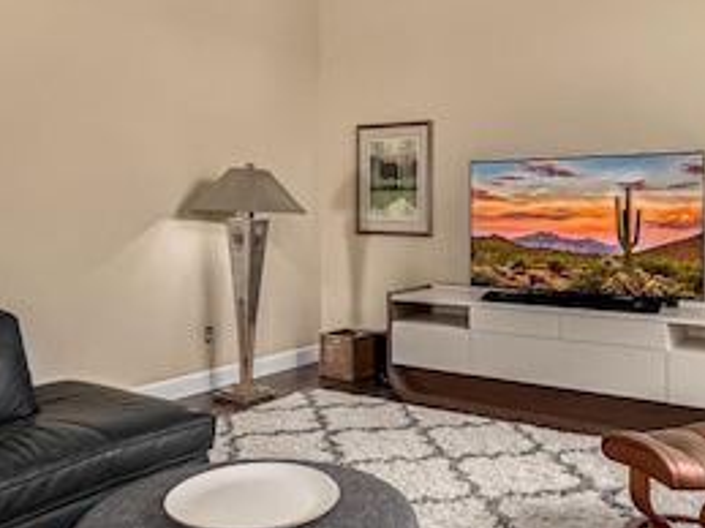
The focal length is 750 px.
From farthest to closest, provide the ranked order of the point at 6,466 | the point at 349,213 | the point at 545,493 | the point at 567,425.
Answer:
the point at 349,213
the point at 567,425
the point at 545,493
the point at 6,466

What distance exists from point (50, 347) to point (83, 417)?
3.93 feet

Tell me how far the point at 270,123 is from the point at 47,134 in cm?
168

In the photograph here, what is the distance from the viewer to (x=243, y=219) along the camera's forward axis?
4.45 metres

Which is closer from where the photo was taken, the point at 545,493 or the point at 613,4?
the point at 545,493

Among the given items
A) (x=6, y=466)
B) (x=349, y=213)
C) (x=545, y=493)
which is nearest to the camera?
(x=6, y=466)

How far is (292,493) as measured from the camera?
2055 mm

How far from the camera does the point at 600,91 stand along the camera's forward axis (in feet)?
14.2

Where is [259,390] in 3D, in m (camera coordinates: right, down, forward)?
(-0.55, 0.74, 4.56)

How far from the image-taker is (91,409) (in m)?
2.96

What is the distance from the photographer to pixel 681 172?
3.86 m

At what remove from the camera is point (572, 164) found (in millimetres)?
4228

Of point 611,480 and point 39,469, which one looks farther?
point 611,480

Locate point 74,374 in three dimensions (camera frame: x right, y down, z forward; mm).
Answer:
(-1450, 565, 4038)

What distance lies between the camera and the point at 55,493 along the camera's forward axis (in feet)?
8.16

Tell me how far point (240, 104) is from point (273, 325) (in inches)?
59.7

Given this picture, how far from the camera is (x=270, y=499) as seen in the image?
79.8 inches

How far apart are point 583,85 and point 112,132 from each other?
2744 mm

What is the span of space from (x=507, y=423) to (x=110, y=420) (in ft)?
6.85

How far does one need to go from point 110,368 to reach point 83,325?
305 mm

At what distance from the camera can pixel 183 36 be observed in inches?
178

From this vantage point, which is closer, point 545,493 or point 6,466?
point 6,466

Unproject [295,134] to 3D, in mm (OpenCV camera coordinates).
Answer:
(-403, -945, 5369)
